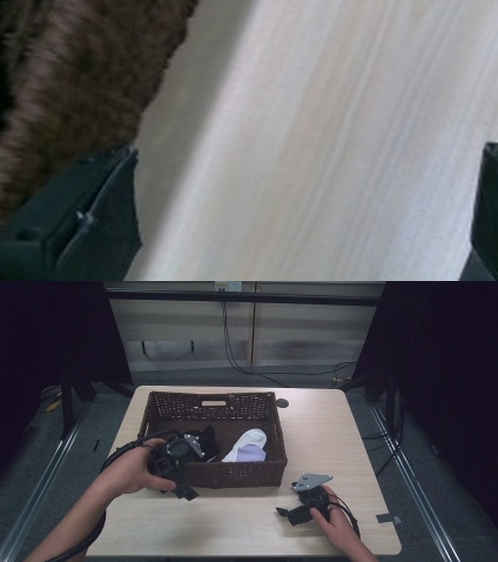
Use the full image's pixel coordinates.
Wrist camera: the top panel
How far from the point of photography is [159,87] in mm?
223

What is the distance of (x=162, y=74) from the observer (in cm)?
22.1

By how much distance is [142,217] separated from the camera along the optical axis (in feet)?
0.733

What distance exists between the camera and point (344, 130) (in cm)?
23.2

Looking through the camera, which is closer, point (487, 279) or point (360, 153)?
point (360, 153)

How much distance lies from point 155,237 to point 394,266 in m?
0.116

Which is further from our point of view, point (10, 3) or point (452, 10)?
point (452, 10)

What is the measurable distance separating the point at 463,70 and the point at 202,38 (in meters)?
0.129

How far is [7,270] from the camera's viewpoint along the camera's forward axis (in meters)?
0.065

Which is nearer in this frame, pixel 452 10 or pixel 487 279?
pixel 452 10

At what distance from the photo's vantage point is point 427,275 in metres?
0.237

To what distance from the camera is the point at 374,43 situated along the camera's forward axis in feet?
0.764

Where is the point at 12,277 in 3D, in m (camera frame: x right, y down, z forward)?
(-0.032, 0.018, 0.065)

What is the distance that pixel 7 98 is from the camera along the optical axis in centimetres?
21.4

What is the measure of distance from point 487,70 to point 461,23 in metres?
0.027

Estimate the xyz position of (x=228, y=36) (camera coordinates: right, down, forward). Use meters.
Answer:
(-0.009, -0.048, 0.227)

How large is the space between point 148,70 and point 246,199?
0.246 ft
